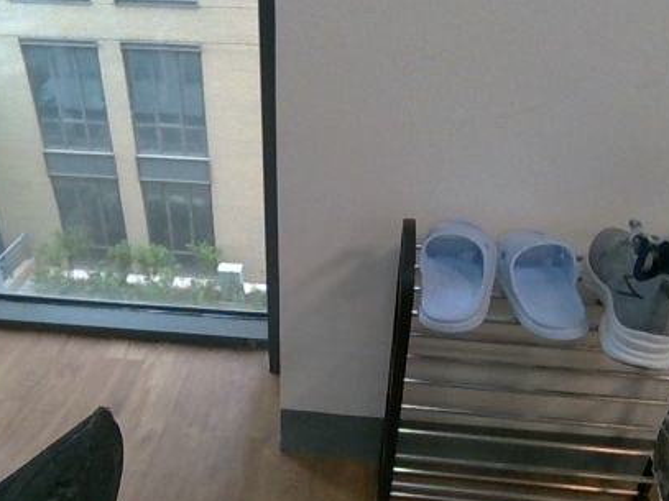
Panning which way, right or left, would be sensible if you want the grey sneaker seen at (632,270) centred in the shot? Right
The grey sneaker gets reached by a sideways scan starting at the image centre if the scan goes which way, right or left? Right
